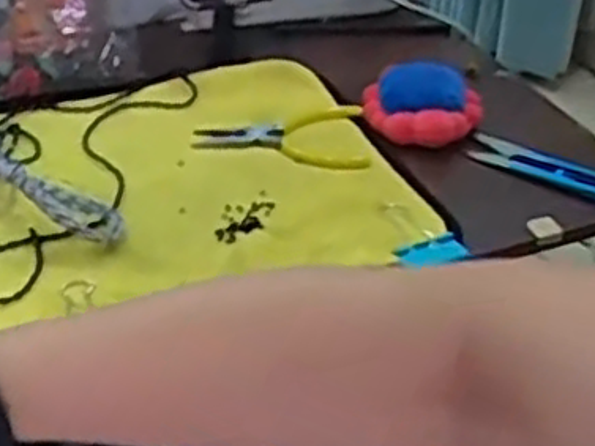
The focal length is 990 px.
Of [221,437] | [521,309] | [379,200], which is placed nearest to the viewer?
[521,309]

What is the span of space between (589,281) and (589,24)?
1.516 m

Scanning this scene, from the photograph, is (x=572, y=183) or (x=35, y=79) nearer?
(x=572, y=183)

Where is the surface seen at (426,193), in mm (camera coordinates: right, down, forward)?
(83, -19, 634)

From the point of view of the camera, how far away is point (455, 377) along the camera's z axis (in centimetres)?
34.5

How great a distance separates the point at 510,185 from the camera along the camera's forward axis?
63.6 centimetres

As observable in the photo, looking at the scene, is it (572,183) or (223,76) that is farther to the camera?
(223,76)

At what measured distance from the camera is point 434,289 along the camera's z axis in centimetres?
35.2

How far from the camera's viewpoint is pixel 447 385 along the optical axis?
1.138 feet

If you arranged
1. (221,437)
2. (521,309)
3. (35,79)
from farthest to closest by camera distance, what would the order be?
1. (35,79)
2. (221,437)
3. (521,309)

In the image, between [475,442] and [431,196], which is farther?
[431,196]

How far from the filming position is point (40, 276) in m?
0.558

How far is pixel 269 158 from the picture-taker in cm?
65.1

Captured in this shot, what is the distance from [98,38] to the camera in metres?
0.723

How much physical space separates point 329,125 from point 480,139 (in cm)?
10.5

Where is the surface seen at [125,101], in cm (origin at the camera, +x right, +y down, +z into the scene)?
(-12.4, -8.8, 72.5)

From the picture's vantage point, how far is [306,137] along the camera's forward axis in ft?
2.205

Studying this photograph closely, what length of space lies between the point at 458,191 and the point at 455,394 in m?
0.295

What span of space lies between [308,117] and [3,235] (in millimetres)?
231

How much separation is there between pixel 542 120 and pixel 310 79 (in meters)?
0.171

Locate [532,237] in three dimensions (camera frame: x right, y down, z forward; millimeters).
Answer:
(142, 9, 595)

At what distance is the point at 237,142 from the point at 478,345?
1.171 feet

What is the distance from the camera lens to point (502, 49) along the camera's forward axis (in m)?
1.715
